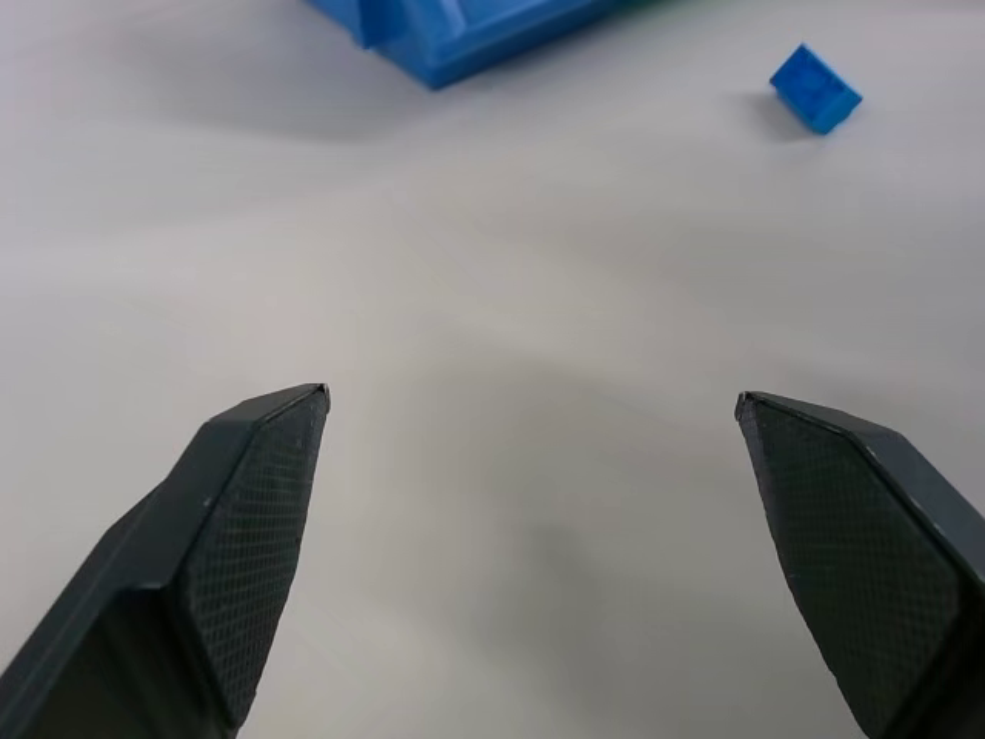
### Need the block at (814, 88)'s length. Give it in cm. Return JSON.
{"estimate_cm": 3.1}

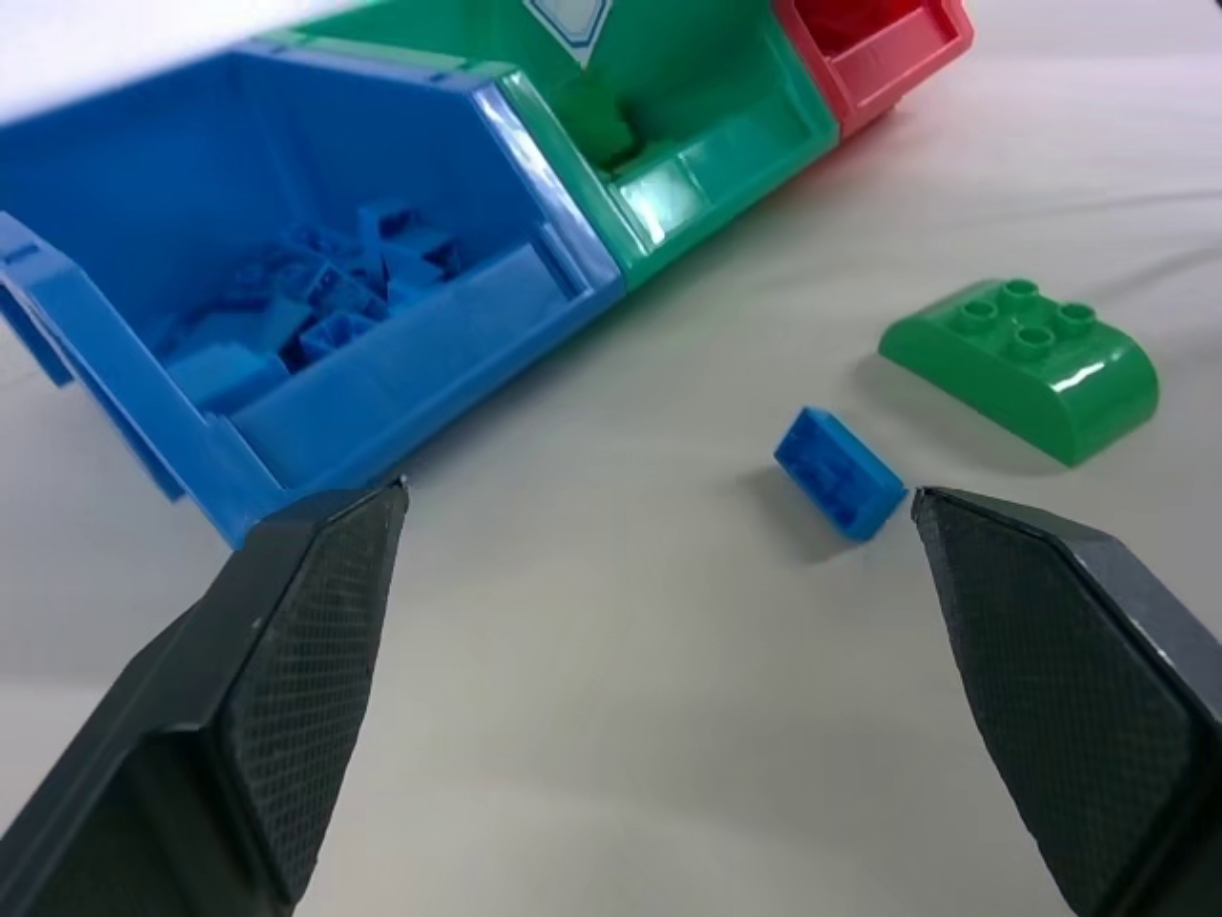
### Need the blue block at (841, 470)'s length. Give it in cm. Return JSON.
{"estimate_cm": 3.1}

